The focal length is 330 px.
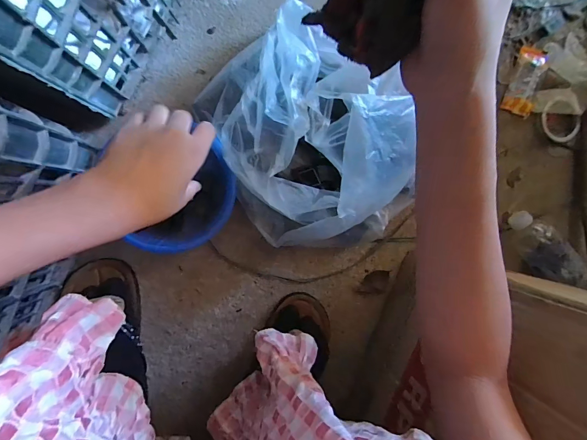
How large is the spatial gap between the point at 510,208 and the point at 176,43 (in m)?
0.585

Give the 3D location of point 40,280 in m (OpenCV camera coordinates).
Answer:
(-0.325, 0.077, 0.435)

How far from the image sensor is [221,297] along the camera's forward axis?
49.1 cm

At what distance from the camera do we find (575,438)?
0.210 m

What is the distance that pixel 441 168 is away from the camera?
0.206 m

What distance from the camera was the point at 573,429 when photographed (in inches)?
8.33

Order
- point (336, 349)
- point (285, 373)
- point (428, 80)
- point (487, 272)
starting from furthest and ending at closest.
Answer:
point (336, 349), point (285, 373), point (487, 272), point (428, 80)

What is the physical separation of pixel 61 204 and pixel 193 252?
27.7 cm

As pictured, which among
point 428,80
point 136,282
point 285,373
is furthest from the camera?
point 136,282

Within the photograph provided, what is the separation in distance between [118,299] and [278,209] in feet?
0.774

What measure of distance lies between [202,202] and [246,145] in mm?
125

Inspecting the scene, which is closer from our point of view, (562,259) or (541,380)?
(541,380)

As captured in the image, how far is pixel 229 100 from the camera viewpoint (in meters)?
0.420

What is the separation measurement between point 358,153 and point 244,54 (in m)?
0.212

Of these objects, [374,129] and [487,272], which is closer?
[487,272]

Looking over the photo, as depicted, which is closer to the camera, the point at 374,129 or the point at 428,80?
the point at 428,80

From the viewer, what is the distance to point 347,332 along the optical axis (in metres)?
0.523

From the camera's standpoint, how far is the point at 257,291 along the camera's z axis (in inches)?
19.61

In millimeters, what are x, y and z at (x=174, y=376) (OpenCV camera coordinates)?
(-172, 228, 489)

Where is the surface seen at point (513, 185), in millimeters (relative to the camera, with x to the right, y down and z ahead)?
(380, -60, 545)

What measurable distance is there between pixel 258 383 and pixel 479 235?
0.919 ft

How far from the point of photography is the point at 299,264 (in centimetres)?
50.2

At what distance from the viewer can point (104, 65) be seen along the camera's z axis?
0.365 metres
